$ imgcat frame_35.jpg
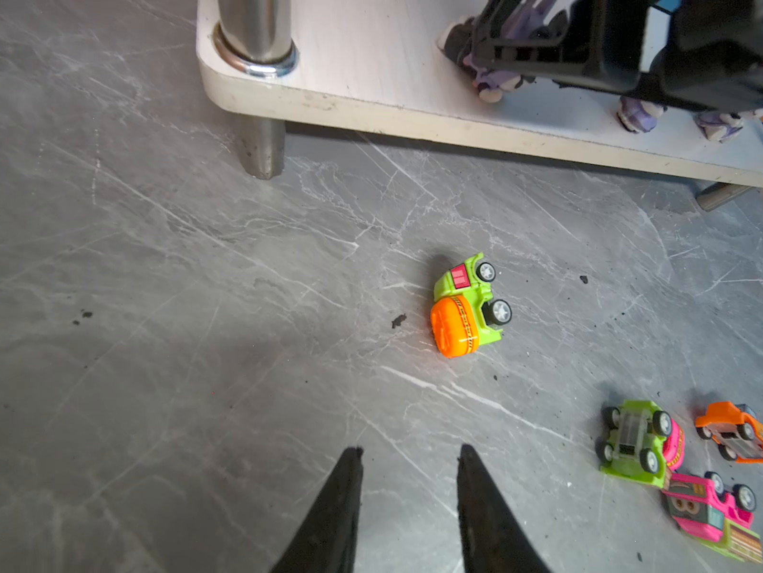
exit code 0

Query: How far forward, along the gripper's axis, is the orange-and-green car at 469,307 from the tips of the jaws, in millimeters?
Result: about 84 mm
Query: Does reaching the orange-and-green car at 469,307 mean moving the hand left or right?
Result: right
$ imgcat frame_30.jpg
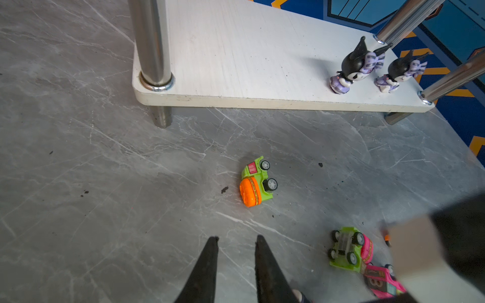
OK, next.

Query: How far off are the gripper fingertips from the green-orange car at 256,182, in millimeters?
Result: about 99 mm
